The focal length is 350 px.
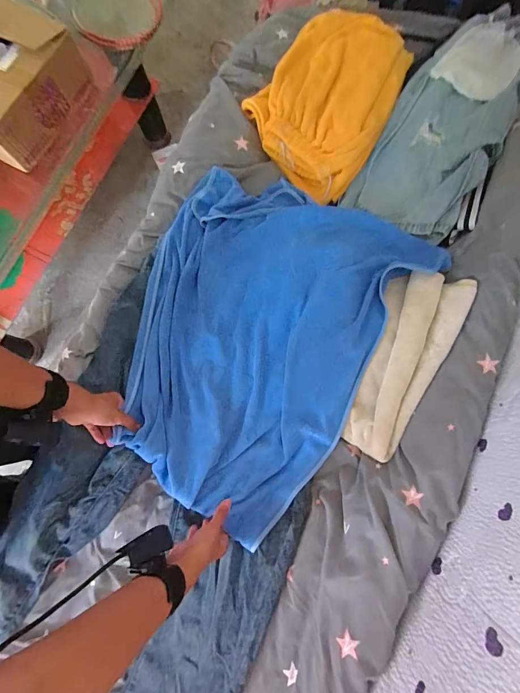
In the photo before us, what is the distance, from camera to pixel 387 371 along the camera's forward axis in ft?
1.96

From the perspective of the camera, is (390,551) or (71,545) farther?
(71,545)

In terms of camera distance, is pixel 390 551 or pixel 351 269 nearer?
pixel 390 551

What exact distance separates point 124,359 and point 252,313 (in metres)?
0.25

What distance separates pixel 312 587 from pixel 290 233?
0.61 metres

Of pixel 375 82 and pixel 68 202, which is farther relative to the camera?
pixel 68 202

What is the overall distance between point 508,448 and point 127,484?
23.66 inches

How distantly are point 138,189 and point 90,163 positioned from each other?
16.4 centimetres

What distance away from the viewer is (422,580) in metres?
0.49

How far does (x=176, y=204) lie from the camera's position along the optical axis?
720 millimetres

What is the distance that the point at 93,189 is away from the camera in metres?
1.08

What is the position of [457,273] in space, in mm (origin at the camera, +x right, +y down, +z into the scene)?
(359, -133, 631)

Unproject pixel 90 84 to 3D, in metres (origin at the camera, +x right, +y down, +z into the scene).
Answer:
(-0.400, -0.622, 0.822)

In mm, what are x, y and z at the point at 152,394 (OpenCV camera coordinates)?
(-197, 89, 636)

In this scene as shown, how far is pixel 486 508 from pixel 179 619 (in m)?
0.54

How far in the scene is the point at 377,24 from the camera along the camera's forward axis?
0.73 m

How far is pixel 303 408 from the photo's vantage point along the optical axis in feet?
2.04

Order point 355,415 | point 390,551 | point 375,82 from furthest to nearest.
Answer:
point 375,82 → point 355,415 → point 390,551

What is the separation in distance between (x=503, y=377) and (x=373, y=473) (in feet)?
0.82

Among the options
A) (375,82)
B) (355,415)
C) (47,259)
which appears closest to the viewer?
(355,415)

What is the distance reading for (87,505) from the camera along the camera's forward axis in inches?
23.83

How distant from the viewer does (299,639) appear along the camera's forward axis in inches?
20.99

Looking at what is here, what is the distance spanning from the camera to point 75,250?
124.4 cm
